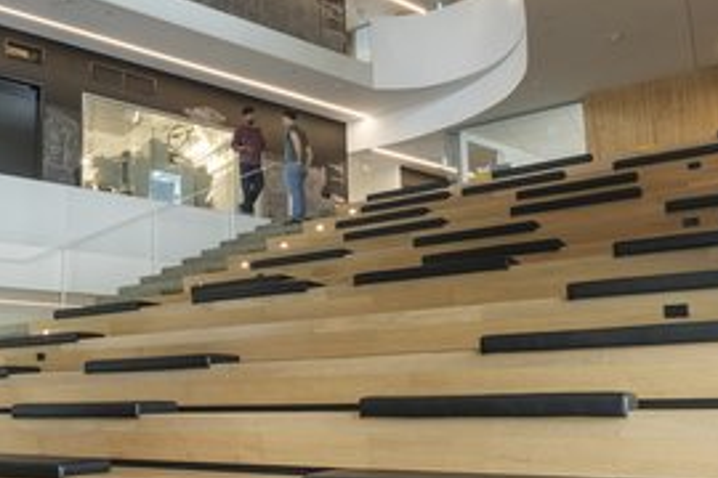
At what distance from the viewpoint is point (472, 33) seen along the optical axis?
10.7m

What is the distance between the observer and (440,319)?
125 inches

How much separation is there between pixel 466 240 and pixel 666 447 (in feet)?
9.96

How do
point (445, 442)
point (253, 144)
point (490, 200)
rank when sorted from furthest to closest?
point (253, 144) > point (490, 200) > point (445, 442)

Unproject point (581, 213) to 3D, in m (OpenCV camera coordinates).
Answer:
(1.26, -0.13, 4.83)

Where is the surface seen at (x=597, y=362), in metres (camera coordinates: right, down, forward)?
(0.69, 0.37, 2.41)

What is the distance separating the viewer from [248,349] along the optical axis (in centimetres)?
354

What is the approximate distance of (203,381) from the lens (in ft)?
10.2

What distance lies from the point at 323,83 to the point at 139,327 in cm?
729

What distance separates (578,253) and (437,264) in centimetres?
70

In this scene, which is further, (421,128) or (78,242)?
(421,128)

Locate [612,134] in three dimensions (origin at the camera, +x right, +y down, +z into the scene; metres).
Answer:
(2.77, -1.13, 9.46)

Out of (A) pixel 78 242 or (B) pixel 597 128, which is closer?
(A) pixel 78 242

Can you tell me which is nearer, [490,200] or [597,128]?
[490,200]

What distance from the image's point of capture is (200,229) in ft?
24.6

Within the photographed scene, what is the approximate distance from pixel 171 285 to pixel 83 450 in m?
3.59

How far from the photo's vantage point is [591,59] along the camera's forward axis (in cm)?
870

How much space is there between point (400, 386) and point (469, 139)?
30.2 ft

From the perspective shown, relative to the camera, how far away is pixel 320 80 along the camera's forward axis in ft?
37.6

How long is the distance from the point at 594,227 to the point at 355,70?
745 centimetres

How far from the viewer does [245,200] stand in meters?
8.10

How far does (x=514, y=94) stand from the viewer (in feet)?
32.0

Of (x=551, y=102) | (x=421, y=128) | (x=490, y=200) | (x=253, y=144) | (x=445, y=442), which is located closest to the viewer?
(x=445, y=442)
